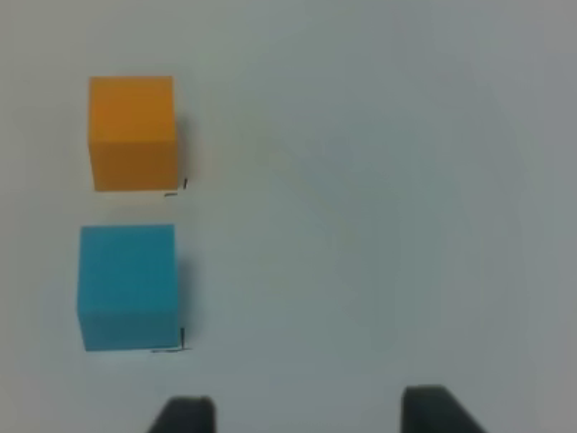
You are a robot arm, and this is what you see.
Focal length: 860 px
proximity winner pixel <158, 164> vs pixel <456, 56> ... pixel <158, 164>
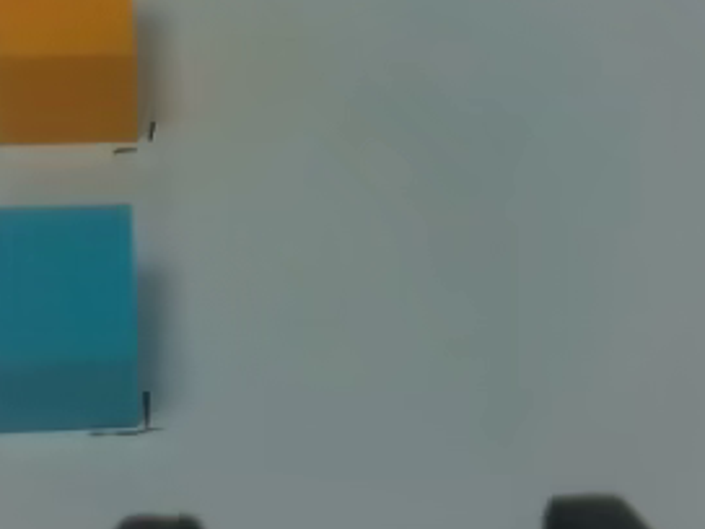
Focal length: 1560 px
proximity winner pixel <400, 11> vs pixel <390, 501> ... pixel <390, 501>
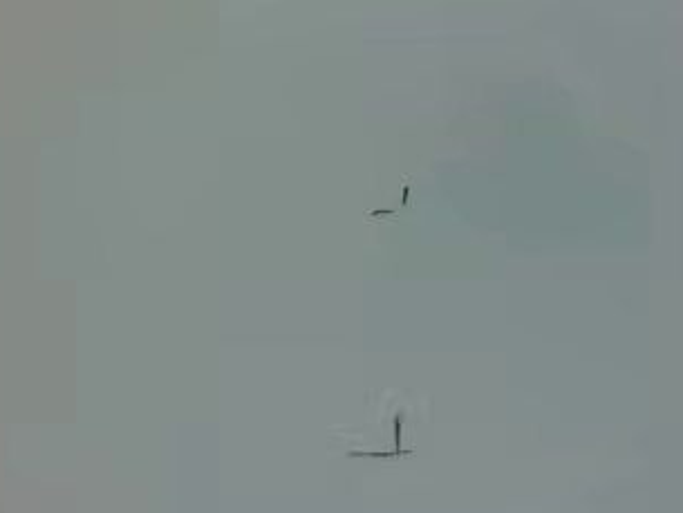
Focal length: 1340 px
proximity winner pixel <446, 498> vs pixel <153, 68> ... pixel <446, 498>
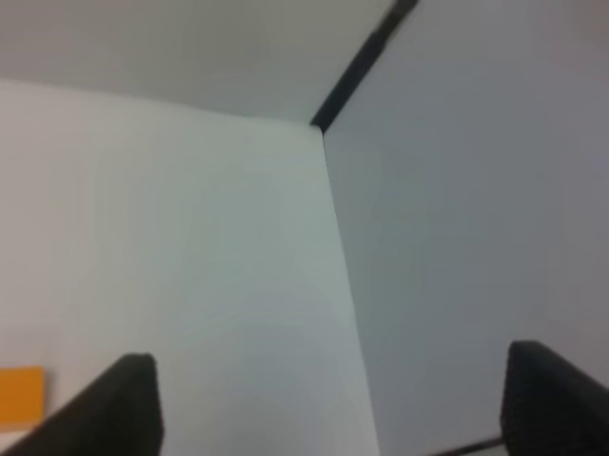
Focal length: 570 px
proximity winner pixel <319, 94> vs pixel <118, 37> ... pixel <118, 37>
